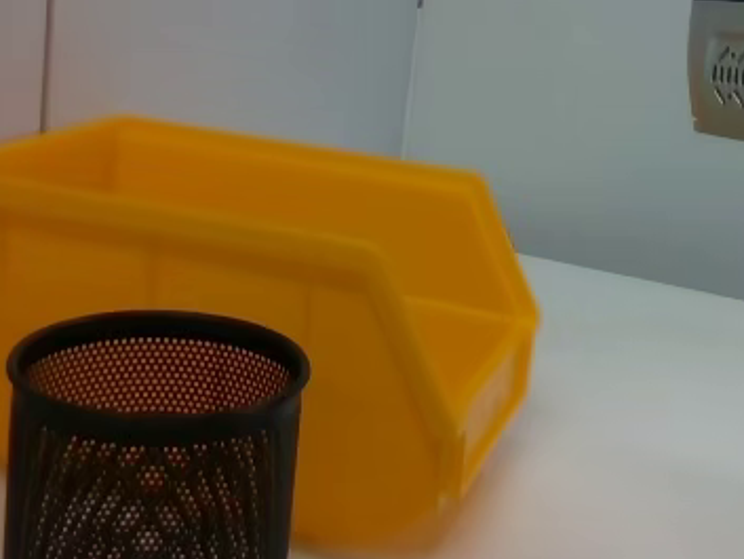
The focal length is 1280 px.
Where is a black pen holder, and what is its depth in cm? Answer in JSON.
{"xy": [157, 467], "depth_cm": 32.8}
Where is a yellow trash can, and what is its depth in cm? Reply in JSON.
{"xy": [281, 296], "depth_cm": 45.1}
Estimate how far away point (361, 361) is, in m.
0.446
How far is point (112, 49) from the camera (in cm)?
60.5
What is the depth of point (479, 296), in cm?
56.6
